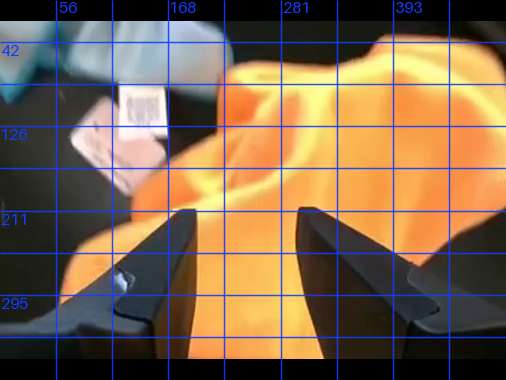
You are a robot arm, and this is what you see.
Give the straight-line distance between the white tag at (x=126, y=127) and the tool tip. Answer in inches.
5.6 inches.
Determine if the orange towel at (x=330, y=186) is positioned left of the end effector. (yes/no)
No.
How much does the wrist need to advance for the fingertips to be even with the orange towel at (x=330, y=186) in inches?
3.7 inches.
